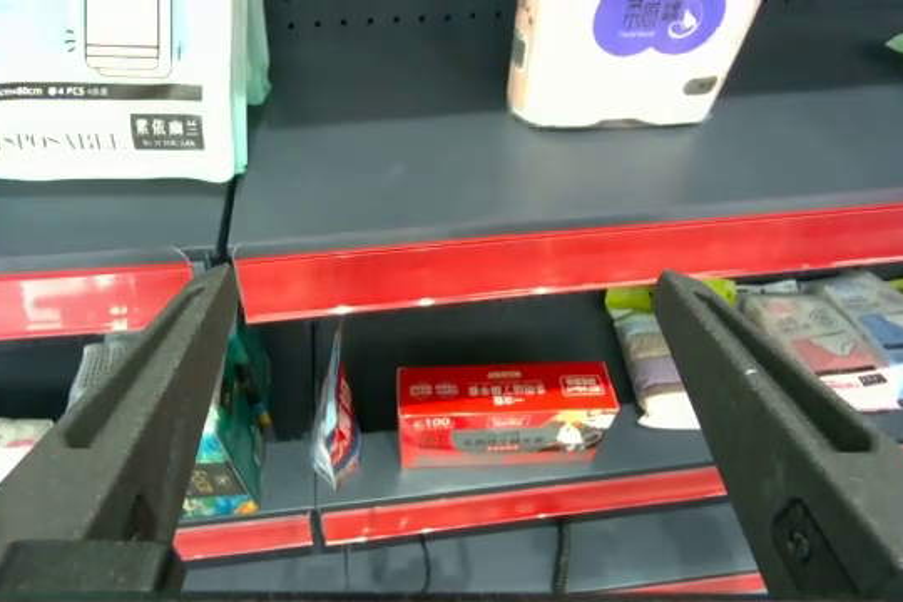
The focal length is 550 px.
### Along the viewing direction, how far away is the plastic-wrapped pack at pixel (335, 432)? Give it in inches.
22.3 inches

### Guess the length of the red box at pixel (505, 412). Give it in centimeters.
23.6 centimeters

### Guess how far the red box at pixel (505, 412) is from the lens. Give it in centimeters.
59.0 centimeters

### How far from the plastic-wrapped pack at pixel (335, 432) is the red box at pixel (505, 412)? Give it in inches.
7.2 inches

